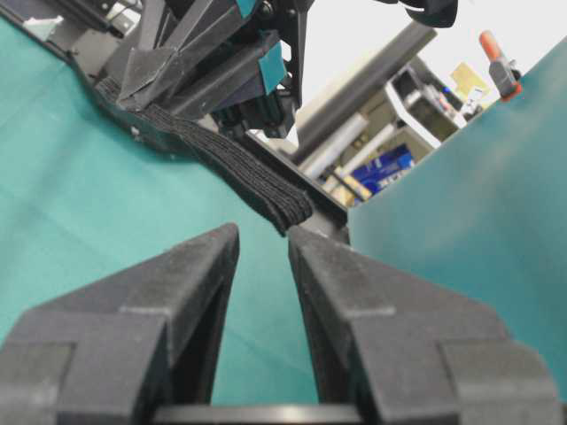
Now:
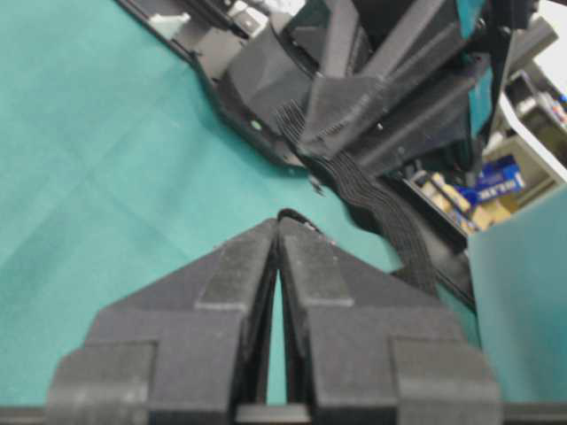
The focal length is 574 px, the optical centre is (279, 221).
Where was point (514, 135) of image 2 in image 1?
[404, 125]
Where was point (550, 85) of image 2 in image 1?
[434, 78]
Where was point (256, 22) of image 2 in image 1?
[132, 22]
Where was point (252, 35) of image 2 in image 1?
[126, 33]
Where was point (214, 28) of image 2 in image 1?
[91, 30]
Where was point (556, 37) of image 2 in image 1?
[435, 34]
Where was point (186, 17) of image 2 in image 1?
[60, 19]
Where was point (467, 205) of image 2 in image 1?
[368, 194]
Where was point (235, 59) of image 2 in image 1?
[111, 57]
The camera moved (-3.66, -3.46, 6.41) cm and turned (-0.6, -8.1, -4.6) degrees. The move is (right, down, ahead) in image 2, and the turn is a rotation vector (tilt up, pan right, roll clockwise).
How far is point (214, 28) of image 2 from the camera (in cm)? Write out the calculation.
Same point in image 1: (91, 30)
Lens distortion: small
With the camera's turn undone = (91, 30) rotated by (0.6, 8.1, 4.6) degrees = (192, 19)
Parallax in x = 192 - 214 = -22 px
Pixels from centre = 192 - 279 = -87 px
Depth = (focal length * move right - pixels from centre * move ahead) / parallax = (574 * (-3.66) - (-87) * 6.41) / (-22) = (-2100.84 - (-557.67)) / (-22) = -1543.17 / (-22) = 70.1 cm
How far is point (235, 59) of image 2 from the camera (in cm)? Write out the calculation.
Same point in image 1: (111, 57)
Lens distortion: small
With the camera's turn undone = (111, 57) rotated by (0.6, 8.1, 4.6) degrees = (209, 46)
Parallax in x = 209 - 235 = -26 px
Pixels from centre = 209 - 279 = -70 px
Depth = (focal length * move right - pixels from centre * move ahead) / parallax = (574 * (-3.66) - (-70) * 6.41) / (-26) = (-2100.84 - (-448.7)) / (-26) = -1652.14 / (-26) = 63.5 cm
